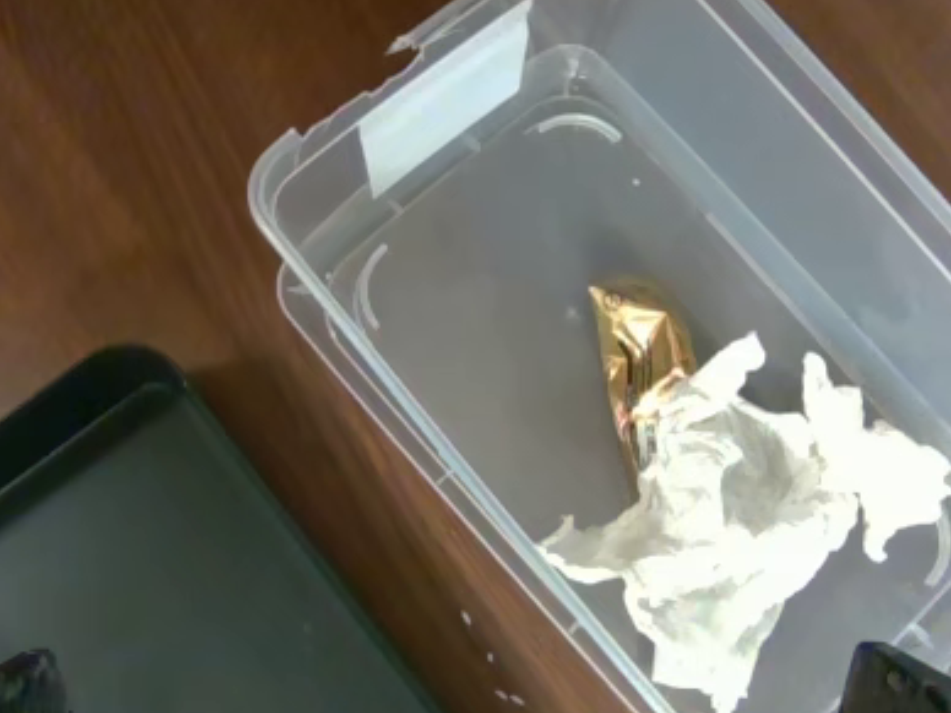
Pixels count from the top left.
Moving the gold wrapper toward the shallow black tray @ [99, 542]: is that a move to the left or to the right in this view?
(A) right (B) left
(B) left
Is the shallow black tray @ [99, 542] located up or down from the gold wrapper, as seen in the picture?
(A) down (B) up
(A) down
